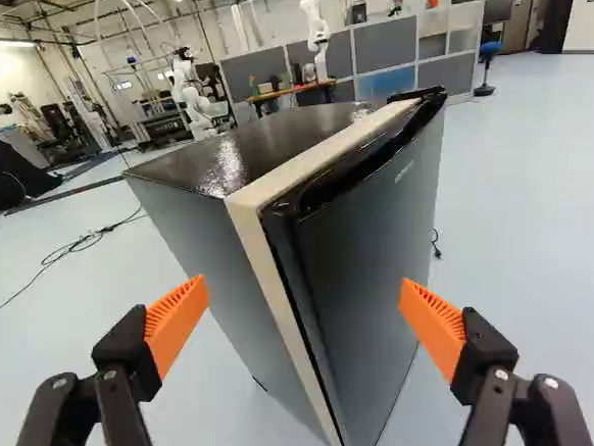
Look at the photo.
(1) How much larger is the depth of the surface at x=533, y=369 than that of the surface at x=375, y=393? Spell it out.
Solution: Seven inches.
(2) Checking: how far is the surface at x=441, y=20 from my camera right now? Spell it out.
Solution: One hundred twenty-one inches.
(3) For my depth test, please say which of the surface at x=114, y=366 and the surface at x=448, y=245 is the farther object.
Solution: The surface at x=448, y=245.
(4) Depth estimate for the surface at x=510, y=198, please. Spell it out.
Solution: Fifty-seven inches.
(5) The surface at x=85, y=419 is how far from the camera? Spell it out.
Solution: Four inches.
(6) What distance is there between the surface at x=441, y=20 and the surface at x=114, y=366? Spell it out.
Solution: One hundred seventy-five inches.
